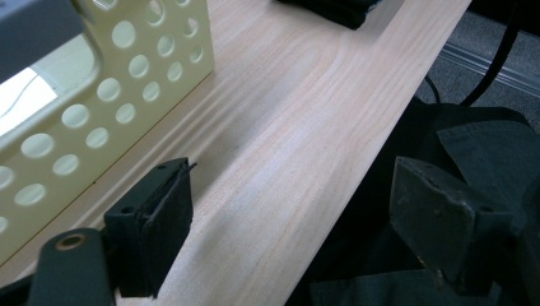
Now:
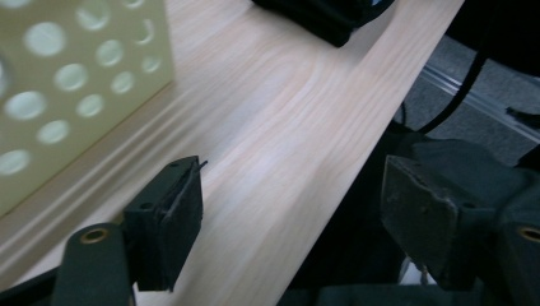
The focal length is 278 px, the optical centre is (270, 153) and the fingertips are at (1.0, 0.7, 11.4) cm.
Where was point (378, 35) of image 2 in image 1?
[395, 12]
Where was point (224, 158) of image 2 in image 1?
[255, 140]
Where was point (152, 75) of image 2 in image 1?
[197, 65]
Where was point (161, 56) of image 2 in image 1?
[203, 49]
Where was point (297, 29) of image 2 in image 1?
[318, 19]
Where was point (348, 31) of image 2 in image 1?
[364, 12]
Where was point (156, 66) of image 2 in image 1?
[199, 57]
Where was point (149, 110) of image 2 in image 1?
[195, 96]
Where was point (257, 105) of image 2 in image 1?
[288, 86]
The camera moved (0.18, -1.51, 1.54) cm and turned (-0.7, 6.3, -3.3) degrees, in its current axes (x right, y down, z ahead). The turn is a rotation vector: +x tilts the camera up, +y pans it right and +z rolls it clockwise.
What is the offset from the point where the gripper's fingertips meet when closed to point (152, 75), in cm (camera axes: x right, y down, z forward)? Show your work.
Same point in image 1: (197, 65)
Lens distortion: small
Corrected for the turn = (197, 65) rotated by (0.7, -6.3, 3.3) degrees = (168, 53)
Disparity in y = 53 - 75 = -22 px
Pixels from centre = 53 - 153 = -100 px
Depth = (focal length × move down - pixels from centre × move ahead) / disparity = (278 × (-1.51) - (-100) × 1.54) / (-22) = (-419.78 - (-154)) / (-22) = -265.78 / (-22) = 12.1 cm
Right of the camera = (x - centre x) × depth / focal length = (152 - 270) × 12.1 / 278 = -5.1 cm
Down from the camera = (y - centre y) × depth / focal length = (75 - 153) × 12.1 / 278 = -3.4 cm
From the fingertips = (right, down, depth) - fingertips = (-5.1, -3.4, 12.1) - (1.0, 0.7, 11.4) = (-6.1, -4.1, 0.7) cm
Between the fingers? no
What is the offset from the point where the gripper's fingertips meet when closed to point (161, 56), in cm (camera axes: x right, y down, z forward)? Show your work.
Same point in image 1: (203, 49)
Lens distortion: small
Corrected for the turn = (203, 49) rotated by (0.7, -6.3, 3.3) degrees = (176, 37)
Disparity in y = 37 - 56 = -19 px
Pixels from centre = 37 - 153 = -116 px
Depth = (focal length × move down - pixels from centre × move ahead) / disparity = (278 × (-1.51) - (-116) × 1.54) / (-19) = (-419.78 - (-178.64)) / (-19) = -241.14 / (-19) = 12.7 cm
Right of the camera = (x - centre x) × depth / focal length = (161 - 270) × 12.7 / 278 = -5.0 cm
Down from the camera = (y - centre y) × depth / focal length = (56 - 153) × 12.7 / 278 = -4.4 cm
From the fingertips = (right, down, depth) - fingertips = (-5.0, -4.4, 12.7) - (1.0, 0.7, 11.4) = (-6.0, -5.1, 1.3) cm
Between the fingers? no
